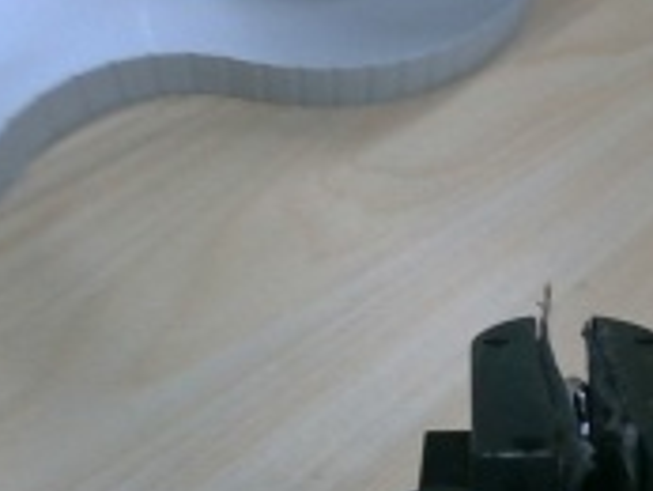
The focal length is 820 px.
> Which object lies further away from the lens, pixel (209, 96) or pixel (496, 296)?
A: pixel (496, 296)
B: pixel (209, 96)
B
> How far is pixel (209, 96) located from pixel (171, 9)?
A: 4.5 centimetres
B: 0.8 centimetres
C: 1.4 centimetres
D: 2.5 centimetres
D
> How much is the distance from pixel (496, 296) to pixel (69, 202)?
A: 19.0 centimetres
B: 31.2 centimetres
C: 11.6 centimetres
C
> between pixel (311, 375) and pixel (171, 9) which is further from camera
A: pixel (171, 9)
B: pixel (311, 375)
A
